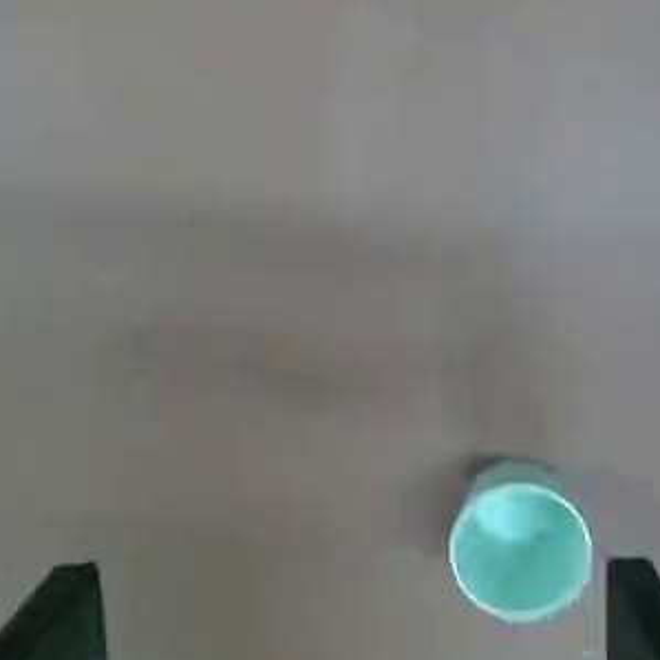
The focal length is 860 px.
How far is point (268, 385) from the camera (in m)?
0.560
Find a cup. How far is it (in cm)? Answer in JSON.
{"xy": [522, 546], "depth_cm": 53.7}
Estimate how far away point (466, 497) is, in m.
0.542
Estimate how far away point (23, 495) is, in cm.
57.9
